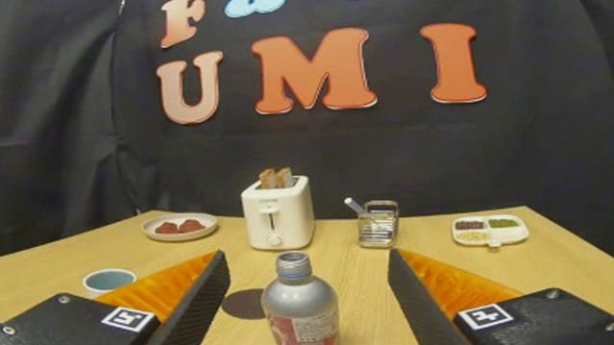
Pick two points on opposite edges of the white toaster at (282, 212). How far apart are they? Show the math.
Real size ≈ 14.9 cm
Edges: (245, 217), (312, 209)
Size in the image = √((312 - 245)² + (217 - 209)²) = 67 px
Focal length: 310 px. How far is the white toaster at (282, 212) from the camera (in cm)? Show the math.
Distance = focal length × real size / size in the image = 310 × 14.9 / 67 = 68.9 cm
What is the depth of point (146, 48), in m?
1.11
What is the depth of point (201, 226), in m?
0.82
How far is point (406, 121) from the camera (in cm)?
86.6
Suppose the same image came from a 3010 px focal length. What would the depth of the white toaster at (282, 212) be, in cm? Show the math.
Distance = focal length × real size / size in the image = 3010 × 14.9 / 67 = 669.4 cm
